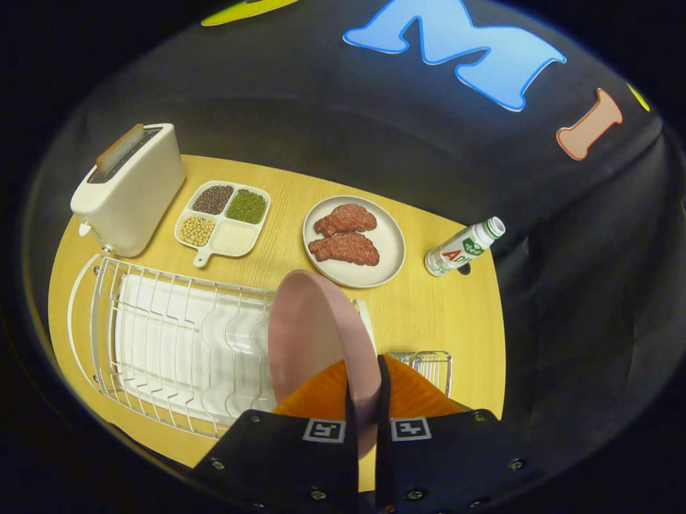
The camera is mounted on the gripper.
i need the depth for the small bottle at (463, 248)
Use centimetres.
37.5

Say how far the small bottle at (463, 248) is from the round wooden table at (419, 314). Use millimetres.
165

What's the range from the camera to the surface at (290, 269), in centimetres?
38.2

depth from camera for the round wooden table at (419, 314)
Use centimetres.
41.4

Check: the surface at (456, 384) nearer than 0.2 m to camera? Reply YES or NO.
NO

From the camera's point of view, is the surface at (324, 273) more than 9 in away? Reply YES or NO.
YES

